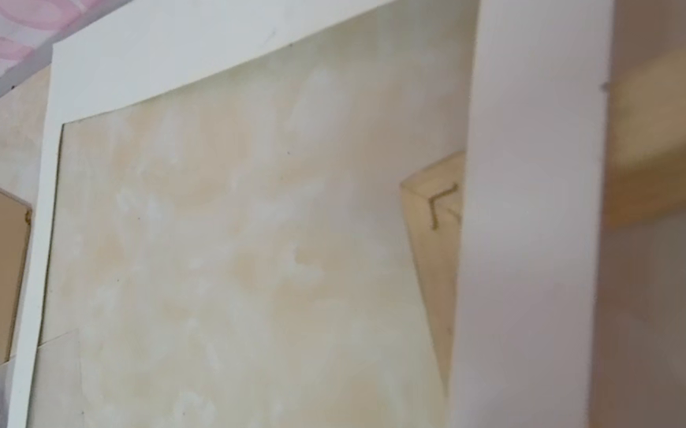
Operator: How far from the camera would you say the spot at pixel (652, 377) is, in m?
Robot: 0.111
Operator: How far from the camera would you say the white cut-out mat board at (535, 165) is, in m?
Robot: 0.106
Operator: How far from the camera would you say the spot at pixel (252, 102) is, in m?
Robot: 0.189
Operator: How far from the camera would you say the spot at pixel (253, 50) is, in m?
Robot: 0.189
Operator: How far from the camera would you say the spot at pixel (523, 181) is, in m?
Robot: 0.107
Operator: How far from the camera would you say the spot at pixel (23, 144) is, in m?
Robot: 0.323
